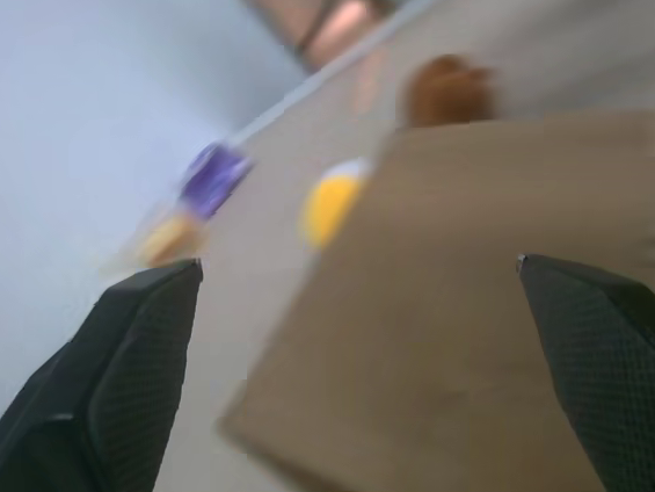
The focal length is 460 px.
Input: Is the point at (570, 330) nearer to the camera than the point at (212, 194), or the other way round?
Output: The point at (570, 330).
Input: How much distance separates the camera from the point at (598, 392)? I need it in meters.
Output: About 0.074 m.
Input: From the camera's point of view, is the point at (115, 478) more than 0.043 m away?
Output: Yes.
